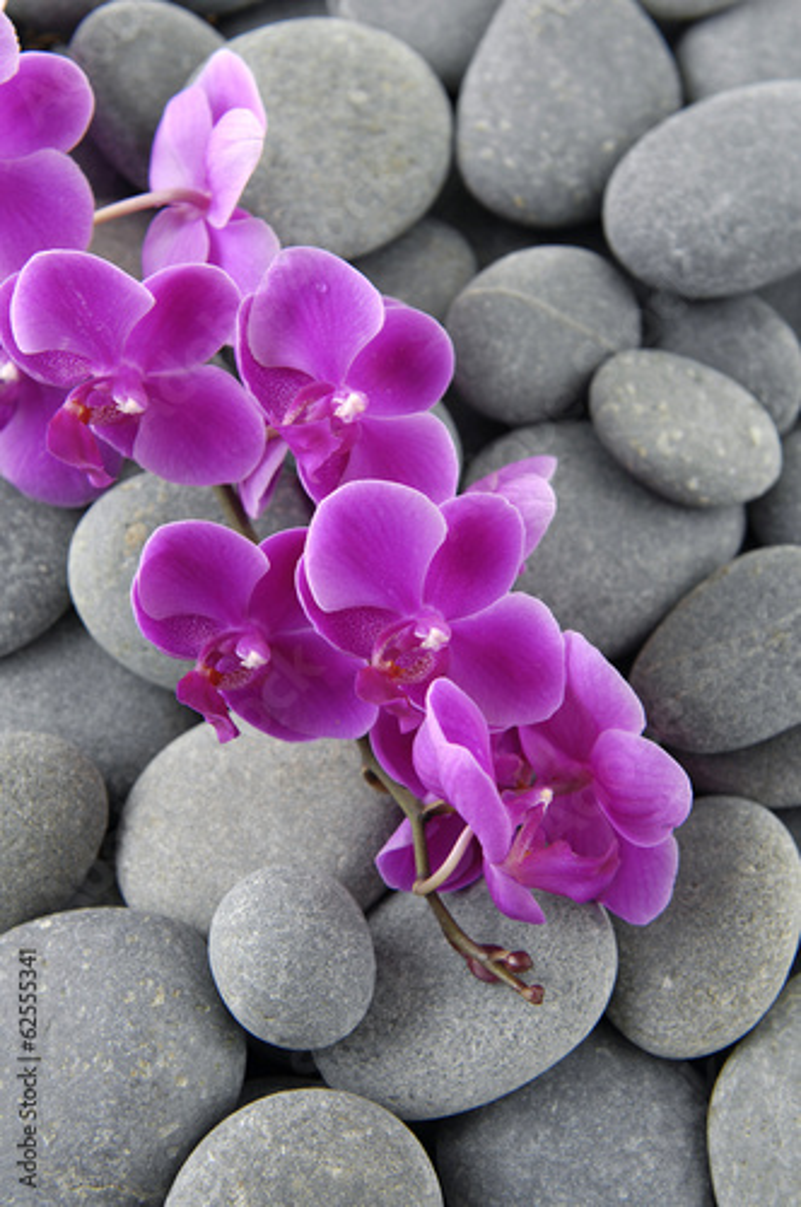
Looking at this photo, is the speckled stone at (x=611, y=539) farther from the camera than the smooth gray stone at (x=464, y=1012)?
yes
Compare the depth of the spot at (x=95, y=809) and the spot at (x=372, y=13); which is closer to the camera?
the spot at (x=95, y=809)
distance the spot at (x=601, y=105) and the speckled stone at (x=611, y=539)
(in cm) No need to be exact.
13 centimeters
